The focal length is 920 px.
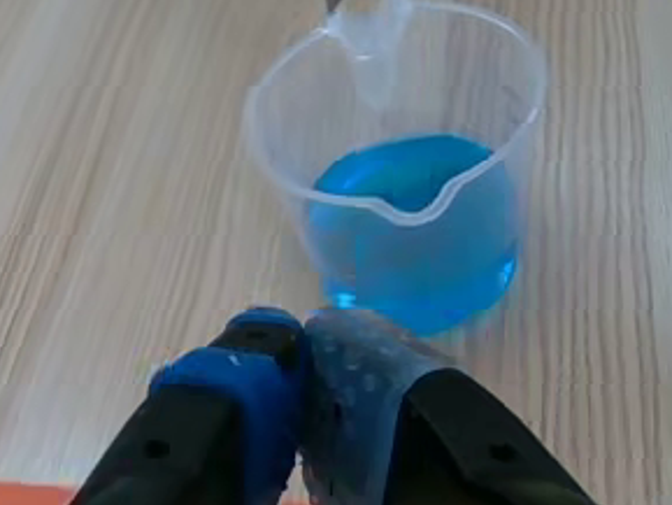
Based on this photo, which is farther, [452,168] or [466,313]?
[452,168]

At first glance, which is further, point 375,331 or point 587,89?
point 587,89

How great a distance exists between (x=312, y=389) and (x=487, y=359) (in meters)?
0.212

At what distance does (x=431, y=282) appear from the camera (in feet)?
1.007

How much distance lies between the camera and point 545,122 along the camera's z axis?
40.7 cm

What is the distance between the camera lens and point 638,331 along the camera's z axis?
32.9 centimetres

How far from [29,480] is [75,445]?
0.022m

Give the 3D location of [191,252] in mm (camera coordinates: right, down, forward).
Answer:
(-63, 0, 395)

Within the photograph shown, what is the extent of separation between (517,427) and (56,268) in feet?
1.109

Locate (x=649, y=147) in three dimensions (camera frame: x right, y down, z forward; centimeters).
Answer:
(12.2, -4.0, 38.6)

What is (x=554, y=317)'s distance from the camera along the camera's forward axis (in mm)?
339

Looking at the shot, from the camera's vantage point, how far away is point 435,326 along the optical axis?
32.7 centimetres

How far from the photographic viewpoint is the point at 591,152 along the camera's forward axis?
1.282 feet

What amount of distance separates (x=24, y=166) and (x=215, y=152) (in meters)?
0.104

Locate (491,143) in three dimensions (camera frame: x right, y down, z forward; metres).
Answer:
(0.054, -0.038, 0.344)

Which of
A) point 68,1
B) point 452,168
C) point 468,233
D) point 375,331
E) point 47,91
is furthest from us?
point 68,1

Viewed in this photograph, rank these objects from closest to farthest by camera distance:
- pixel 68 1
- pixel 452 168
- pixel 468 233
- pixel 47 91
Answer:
pixel 468 233 → pixel 452 168 → pixel 47 91 → pixel 68 1

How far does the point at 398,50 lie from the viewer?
33.4 centimetres

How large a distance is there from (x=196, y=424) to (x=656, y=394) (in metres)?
0.249

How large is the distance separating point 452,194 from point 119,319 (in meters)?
0.169

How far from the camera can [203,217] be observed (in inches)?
16.09

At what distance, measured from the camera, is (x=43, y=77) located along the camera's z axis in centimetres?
50.9

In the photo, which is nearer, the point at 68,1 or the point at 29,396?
the point at 29,396
